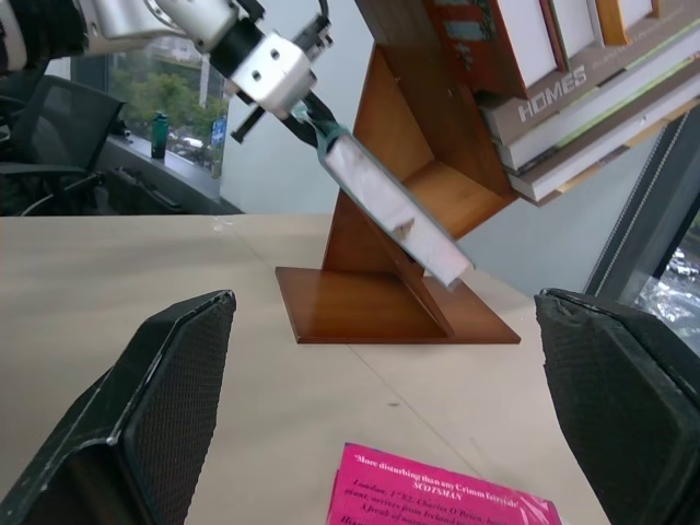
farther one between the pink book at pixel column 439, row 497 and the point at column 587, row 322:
the pink book at pixel column 439, row 497
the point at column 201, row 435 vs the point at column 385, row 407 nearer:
the point at column 201, row 435
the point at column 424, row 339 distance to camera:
46.6 cm
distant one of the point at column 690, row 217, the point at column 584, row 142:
the point at column 690, row 217
